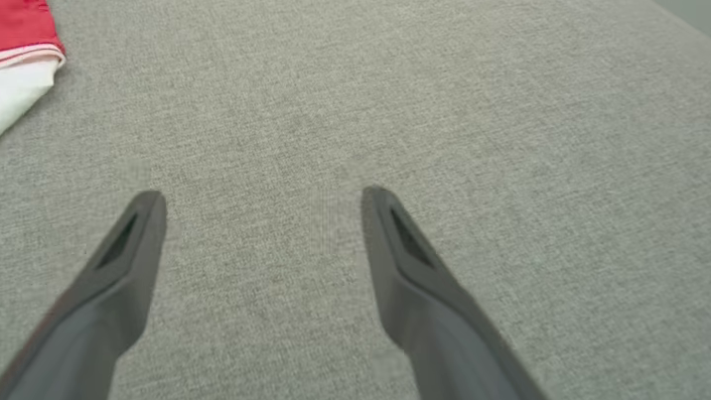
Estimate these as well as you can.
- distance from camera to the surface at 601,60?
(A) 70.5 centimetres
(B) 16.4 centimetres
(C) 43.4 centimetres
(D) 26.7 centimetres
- (D) 26.7 centimetres
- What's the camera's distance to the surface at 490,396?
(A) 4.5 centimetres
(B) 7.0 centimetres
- (B) 7.0 centimetres
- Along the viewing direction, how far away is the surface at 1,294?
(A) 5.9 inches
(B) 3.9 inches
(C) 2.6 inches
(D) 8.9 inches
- (A) 5.9 inches
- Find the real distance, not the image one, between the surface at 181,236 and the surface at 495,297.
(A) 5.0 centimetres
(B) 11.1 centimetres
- (B) 11.1 centimetres
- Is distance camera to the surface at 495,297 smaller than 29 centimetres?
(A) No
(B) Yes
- (B) Yes
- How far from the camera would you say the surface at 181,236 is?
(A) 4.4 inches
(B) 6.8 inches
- (B) 6.8 inches
